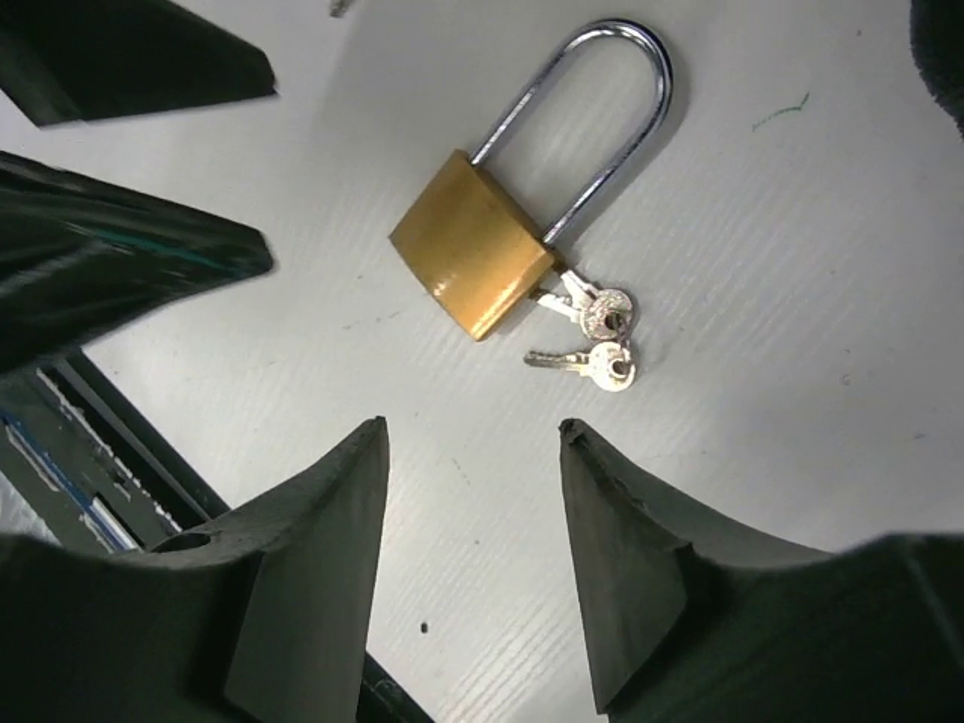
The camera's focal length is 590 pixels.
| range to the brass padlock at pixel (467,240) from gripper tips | 9.0 centimetres |
